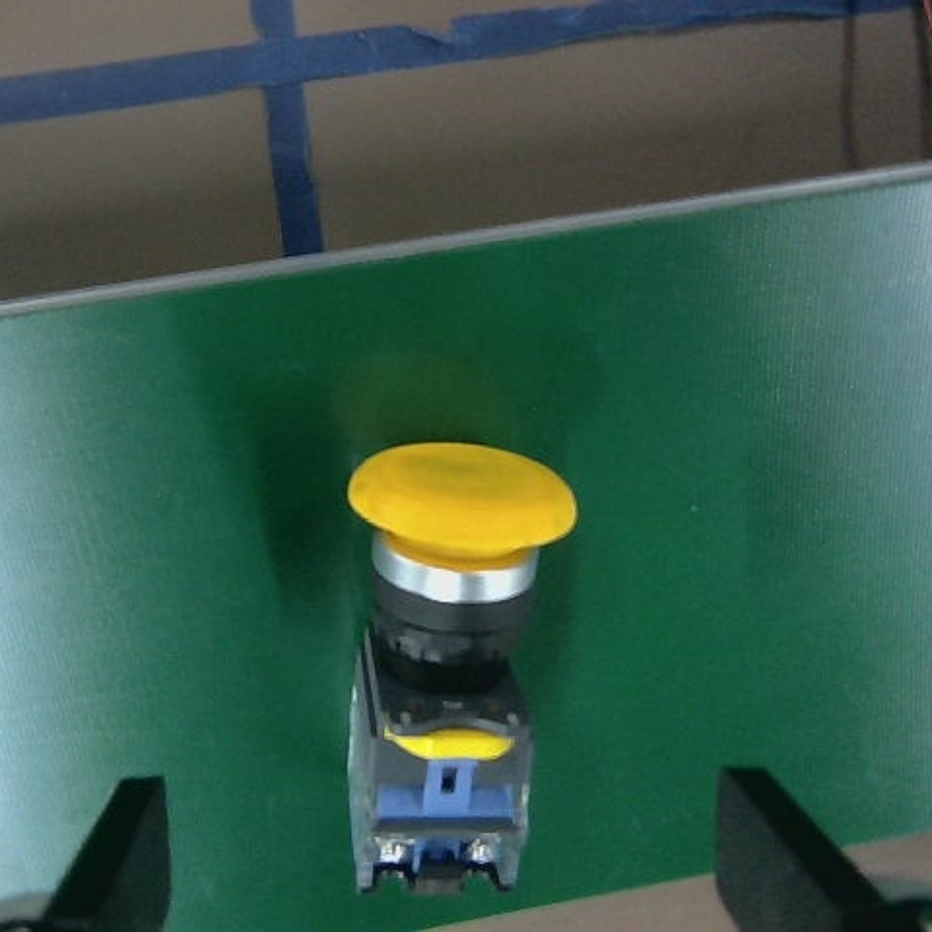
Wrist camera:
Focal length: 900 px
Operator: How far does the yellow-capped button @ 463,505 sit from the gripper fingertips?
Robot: 2.0 inches
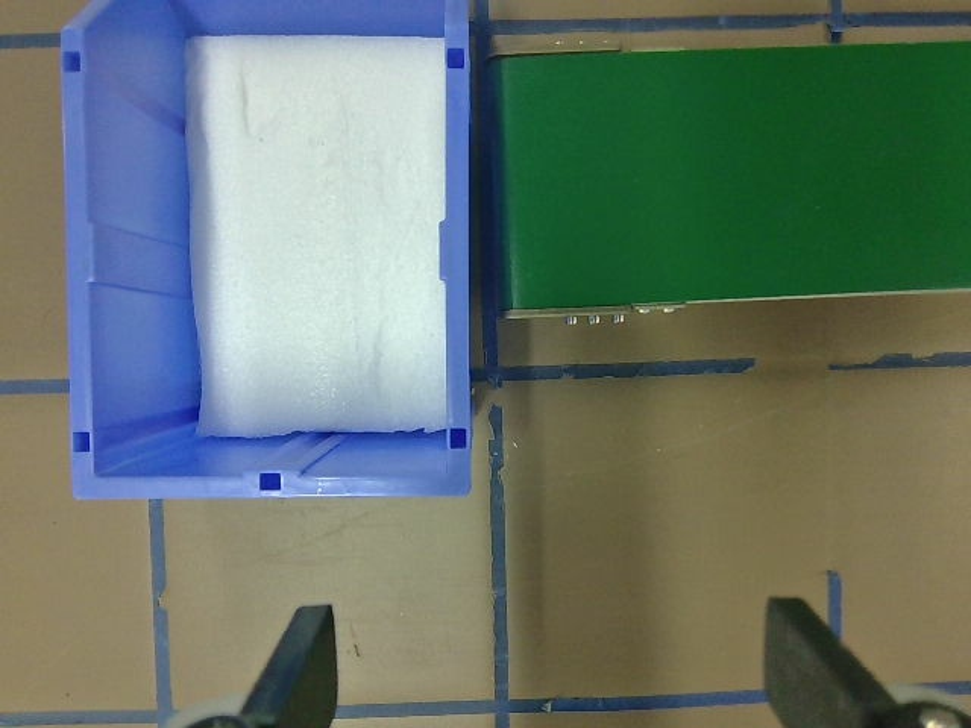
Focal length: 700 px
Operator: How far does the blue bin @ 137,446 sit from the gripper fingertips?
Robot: 12.4 inches
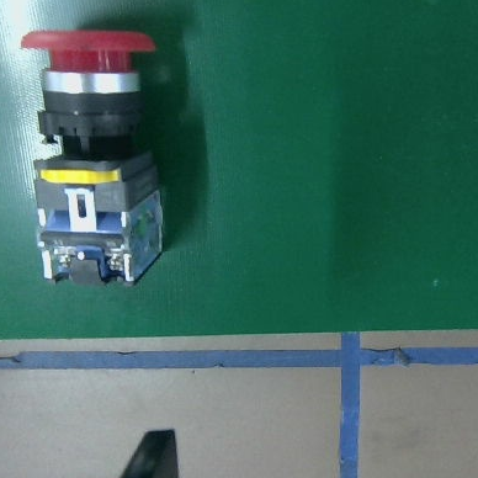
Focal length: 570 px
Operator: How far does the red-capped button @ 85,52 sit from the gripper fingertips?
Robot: 5.3 inches
